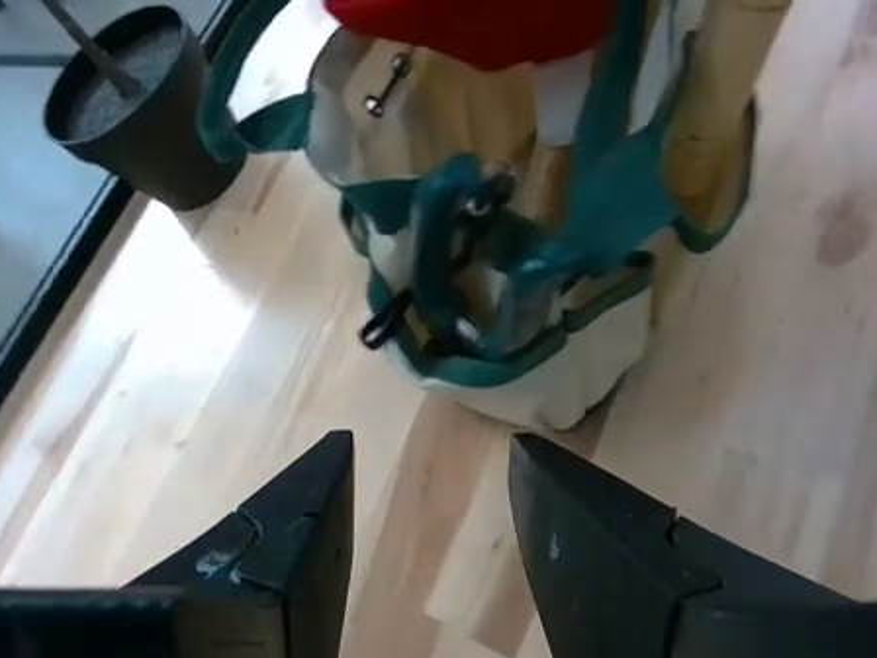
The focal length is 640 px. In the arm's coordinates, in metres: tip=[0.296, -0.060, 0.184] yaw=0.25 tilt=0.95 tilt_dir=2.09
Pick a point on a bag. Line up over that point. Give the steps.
Bag: pixel (504, 224)
Going straight down, the gripper lands at: (558, 633)
Error right in the image ~ 0.016 m (measured in the arm's xy plane; from this camera angle, the point appears left of the landing spot)
Error up in the image ~ 0.076 m
Image right, in the arm's axes = (cos(yaw), sin(yaw)) = (cos(0.25), sin(0.25)) = (0.969, 0.247)
Image up, in the arm's axes = (-sin(yaw), cos(yaw)) = (-0.247, 0.969)
Move = error right * image right + error up * image up = 0.016 * (0.969, 0.247) + 0.076 * (-0.247, 0.969) = (-0.003, 0.078) m
Target = tip + move = (0.296, -0.060) + (-0.003, 0.078) = (0.293, 0.018) m
Length of the move = sqrt((-0.003)**2 + 0.078**2) = 0.078 m
Lined up to begin with (within 0.02 m)? 0.078 >= 0.02, so no
